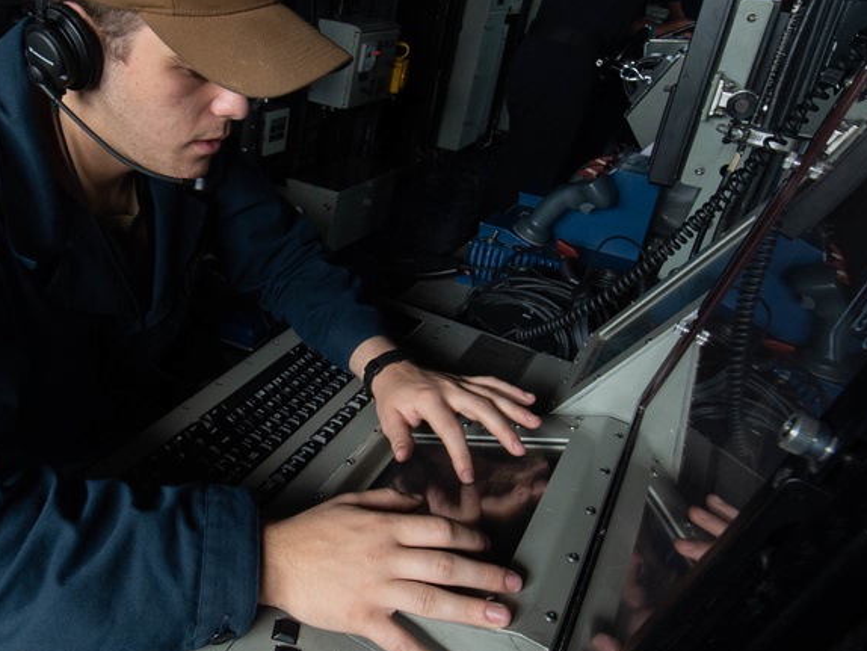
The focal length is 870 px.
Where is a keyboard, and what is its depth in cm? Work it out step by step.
Position in the image: (262, 426)
Edge pixels: (150, 478), (349, 381)
Size in the image = sqrt((349 - 150)**2 + (478 - 381)**2) = 221 px
Physical size ~ 19.6 cm
Distance from the camera = focal length * physical size / size in the image = 870 * 19.6 / 221 = 77.2 cm
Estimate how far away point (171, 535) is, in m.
0.589
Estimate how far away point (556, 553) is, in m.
0.604
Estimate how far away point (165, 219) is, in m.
0.934
